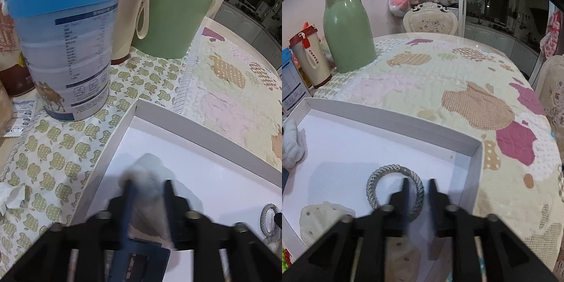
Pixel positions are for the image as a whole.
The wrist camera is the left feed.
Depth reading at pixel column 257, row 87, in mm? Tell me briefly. 323mm.
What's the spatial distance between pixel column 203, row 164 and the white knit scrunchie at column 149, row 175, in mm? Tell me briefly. It's about 74mm.
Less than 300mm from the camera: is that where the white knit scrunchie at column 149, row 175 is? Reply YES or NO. YES
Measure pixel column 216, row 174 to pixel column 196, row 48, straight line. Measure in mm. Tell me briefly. I'd say 302mm.
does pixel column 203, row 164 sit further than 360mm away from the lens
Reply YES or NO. NO
